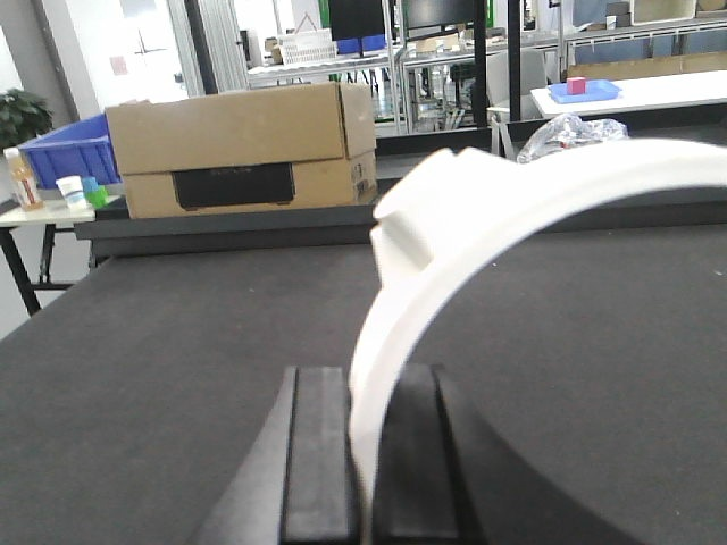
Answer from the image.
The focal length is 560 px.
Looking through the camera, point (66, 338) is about 0.867 metres away.
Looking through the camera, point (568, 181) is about 0.079 metres away.
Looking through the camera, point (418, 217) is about 0.091 metres away.
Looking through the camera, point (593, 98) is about 2.006 metres away.
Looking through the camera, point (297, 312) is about 0.830 metres away.
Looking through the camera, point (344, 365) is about 0.673 metres away.
